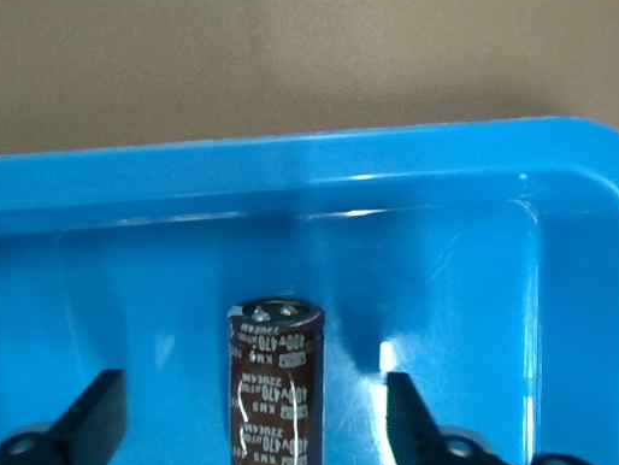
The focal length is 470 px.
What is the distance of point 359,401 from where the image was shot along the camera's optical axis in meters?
0.168

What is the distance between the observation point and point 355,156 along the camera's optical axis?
0.403 feet

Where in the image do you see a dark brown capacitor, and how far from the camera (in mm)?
[275,400], 134 mm

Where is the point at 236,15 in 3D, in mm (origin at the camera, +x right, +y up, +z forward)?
(-23, 69, 146)

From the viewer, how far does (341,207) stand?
155 millimetres

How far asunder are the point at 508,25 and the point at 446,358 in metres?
0.113

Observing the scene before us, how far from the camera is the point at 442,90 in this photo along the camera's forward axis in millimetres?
154

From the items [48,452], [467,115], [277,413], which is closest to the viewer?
[48,452]

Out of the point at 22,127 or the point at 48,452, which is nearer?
the point at 48,452

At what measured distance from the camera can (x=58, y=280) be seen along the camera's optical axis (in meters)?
0.153

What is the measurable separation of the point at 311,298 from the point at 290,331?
3.0cm

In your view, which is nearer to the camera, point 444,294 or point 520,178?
point 520,178

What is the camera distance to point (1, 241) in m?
0.150

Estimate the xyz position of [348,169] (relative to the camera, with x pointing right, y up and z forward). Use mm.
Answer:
(10, 17, 123)

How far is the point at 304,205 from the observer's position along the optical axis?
15.3 cm

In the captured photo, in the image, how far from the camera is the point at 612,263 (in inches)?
5.49

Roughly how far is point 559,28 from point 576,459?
0.127m

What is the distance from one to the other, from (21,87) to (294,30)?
9.1 centimetres
